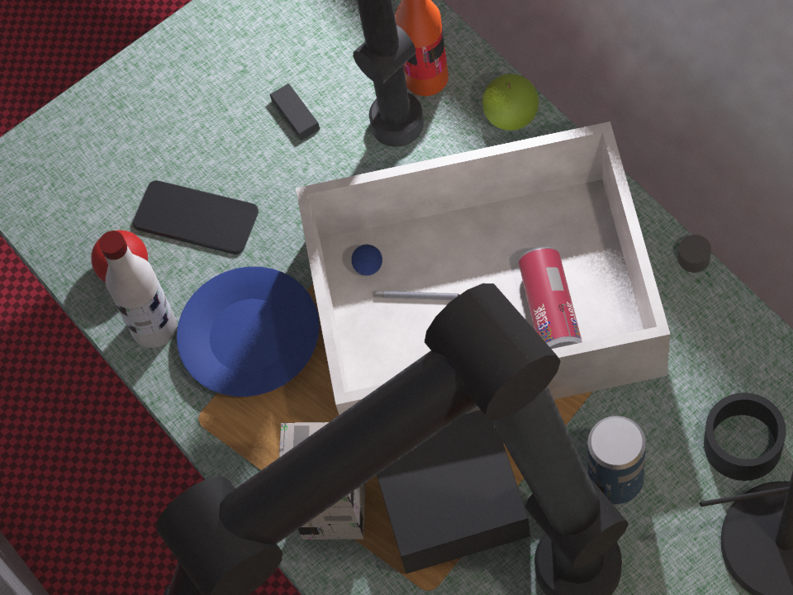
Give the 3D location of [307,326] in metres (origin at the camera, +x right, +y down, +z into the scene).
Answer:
(-0.112, 0.036, 2.335)

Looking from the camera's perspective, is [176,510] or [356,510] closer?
[176,510]

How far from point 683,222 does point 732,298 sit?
1.086 ft

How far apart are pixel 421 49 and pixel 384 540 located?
637 mm

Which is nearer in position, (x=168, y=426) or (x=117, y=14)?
(x=168, y=426)

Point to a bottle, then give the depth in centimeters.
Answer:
(137, 293), 223.4 centimeters

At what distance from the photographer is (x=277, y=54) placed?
2.543m

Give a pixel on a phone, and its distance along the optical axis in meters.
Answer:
[196, 216], 2.431 meters

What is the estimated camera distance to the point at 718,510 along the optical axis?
2.192m

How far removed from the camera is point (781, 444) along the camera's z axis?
7.118ft

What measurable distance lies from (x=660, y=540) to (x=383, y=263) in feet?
1.656

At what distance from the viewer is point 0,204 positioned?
8.133 feet

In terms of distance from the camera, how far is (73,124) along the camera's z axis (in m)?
2.525

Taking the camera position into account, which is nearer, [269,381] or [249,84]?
[269,381]

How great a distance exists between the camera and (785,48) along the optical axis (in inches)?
80.94

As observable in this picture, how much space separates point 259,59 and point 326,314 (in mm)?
484

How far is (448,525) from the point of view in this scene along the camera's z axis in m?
2.146

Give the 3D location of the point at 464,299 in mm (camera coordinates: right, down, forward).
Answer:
(55, 2, 1500)

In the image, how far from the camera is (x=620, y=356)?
7.204 ft
